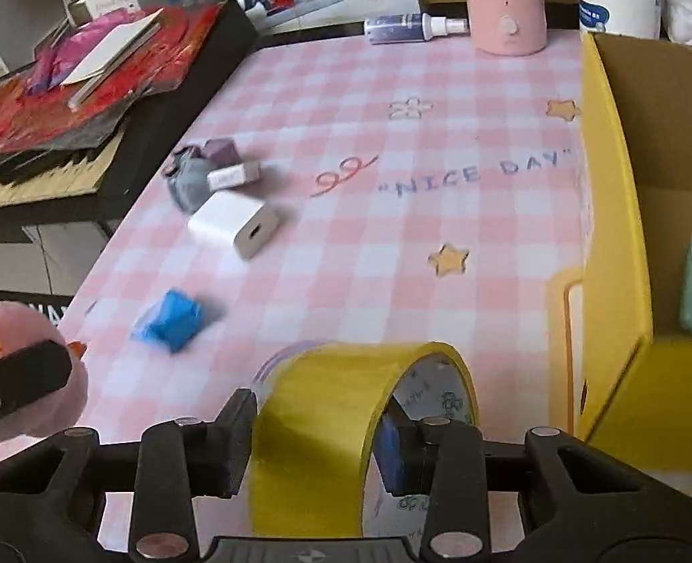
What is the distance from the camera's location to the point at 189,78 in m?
0.515

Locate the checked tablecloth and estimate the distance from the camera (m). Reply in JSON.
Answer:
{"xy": [360, 265], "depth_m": 0.331}

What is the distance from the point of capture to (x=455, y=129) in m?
0.405

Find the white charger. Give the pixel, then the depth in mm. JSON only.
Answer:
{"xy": [236, 225], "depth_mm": 346}

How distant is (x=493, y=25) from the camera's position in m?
0.449

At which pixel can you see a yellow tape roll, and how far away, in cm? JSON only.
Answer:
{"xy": [327, 426], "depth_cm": 11.9}

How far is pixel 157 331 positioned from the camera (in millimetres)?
307

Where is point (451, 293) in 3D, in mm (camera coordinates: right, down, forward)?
(64, 7, 301)

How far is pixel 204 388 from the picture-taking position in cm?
29.5

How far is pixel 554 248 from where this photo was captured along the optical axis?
0.305 metres

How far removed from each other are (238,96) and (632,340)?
0.506m

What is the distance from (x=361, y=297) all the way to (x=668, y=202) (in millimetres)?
233

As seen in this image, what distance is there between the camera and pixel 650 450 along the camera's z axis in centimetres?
18.5

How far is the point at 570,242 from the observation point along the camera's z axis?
0.304m

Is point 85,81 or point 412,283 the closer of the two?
point 412,283

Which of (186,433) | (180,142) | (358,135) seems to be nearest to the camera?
(186,433)

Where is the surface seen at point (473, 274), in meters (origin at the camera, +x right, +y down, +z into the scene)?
(0.080, -0.004, 0.306)

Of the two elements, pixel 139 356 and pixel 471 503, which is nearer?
pixel 471 503

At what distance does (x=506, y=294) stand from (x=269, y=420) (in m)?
0.204

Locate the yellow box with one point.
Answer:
[615, 212]

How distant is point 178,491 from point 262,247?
302 mm
